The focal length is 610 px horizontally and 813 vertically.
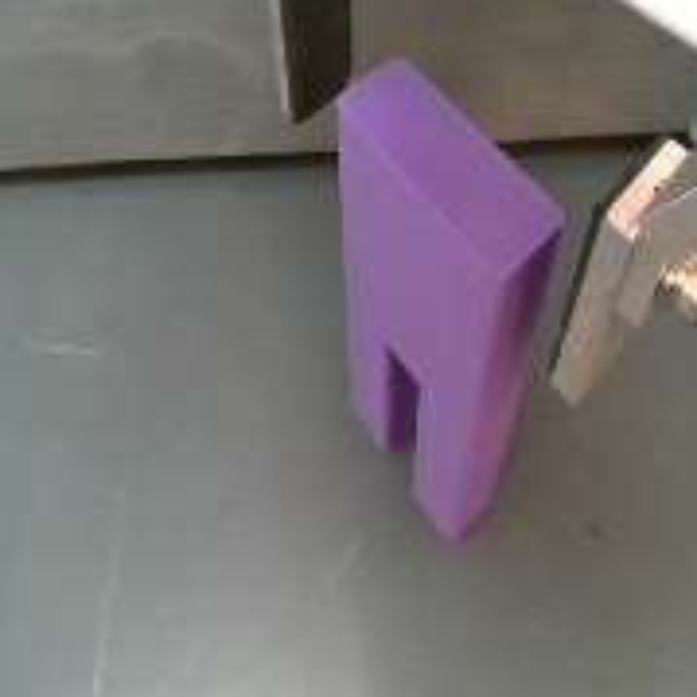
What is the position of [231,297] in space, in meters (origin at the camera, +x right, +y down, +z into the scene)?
(-0.045, -0.015, 0.243)

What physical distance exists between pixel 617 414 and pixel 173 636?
0.158 meters

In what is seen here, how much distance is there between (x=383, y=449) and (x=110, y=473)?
0.304 feet

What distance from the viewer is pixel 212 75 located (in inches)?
10.23

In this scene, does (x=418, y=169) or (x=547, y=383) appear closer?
(x=418, y=169)

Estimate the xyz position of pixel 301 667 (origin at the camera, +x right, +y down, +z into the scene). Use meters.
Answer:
(-0.013, 0.070, 0.182)

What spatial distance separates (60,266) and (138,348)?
49mm

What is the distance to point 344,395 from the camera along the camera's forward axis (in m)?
0.222

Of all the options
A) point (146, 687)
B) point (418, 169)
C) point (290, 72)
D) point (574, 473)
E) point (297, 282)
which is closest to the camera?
point (418, 169)

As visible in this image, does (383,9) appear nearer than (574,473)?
No

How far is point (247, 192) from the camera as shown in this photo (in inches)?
10.53

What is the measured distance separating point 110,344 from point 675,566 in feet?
0.678

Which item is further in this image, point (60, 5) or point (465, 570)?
point (60, 5)

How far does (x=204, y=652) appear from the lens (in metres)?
0.185

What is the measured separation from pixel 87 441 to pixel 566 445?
0.167 metres

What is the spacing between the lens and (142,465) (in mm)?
214

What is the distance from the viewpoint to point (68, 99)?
26.3cm

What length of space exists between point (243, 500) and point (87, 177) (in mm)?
142

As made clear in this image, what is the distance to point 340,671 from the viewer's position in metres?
0.181

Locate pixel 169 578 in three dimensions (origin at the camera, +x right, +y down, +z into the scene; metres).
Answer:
(-0.056, 0.054, 0.196)

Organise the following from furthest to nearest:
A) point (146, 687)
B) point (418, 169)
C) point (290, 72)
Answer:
1. point (146, 687)
2. point (290, 72)
3. point (418, 169)

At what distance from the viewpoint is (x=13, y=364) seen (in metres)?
0.234

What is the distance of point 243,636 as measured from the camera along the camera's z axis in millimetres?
187
